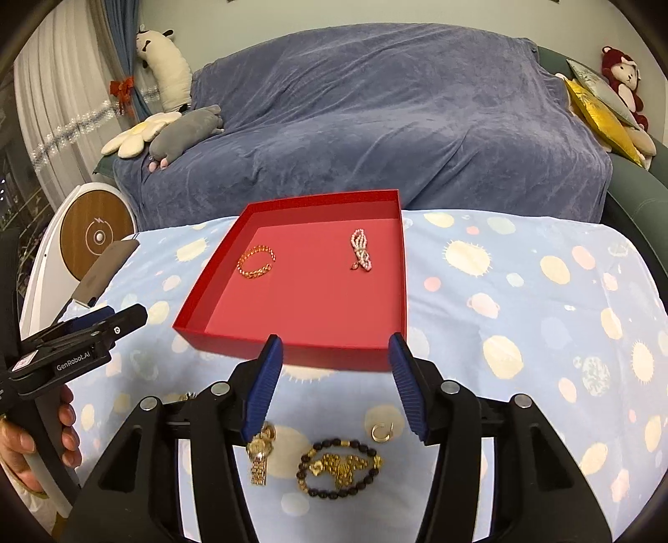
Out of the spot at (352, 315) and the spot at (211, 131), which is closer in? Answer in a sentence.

It's the spot at (352, 315).

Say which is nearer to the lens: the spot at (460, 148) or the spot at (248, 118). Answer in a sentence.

I'd say the spot at (460, 148).

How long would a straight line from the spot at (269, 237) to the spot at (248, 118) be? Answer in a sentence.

It's about 105.5 cm.

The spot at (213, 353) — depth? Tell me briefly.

Looks like 26.2 cm.

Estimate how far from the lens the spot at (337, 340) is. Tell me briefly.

25.3 cm or so.

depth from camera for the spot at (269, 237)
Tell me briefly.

40.1 cm from the camera.

